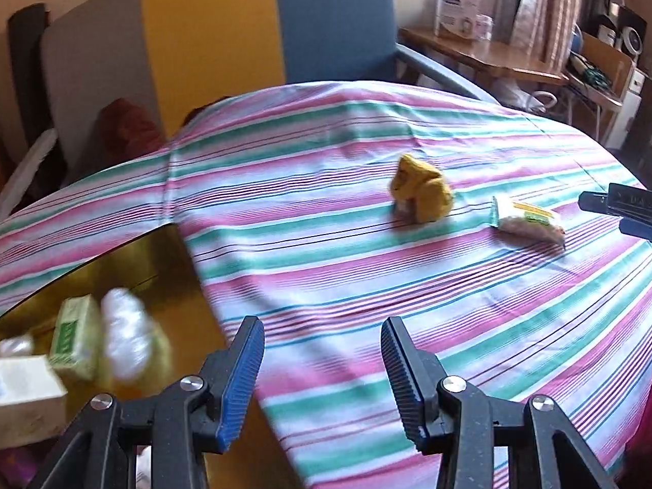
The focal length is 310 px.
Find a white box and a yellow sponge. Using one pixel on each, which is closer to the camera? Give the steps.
White box: at (457, 3), depth: about 82.6 cm
Yellow sponge: at (420, 194), depth: about 30.2 cm
Comparison: 30.2 < 82.6
Closer to the camera: yellow sponge
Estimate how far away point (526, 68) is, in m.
0.784
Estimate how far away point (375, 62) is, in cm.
85.3
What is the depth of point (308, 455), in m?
0.173
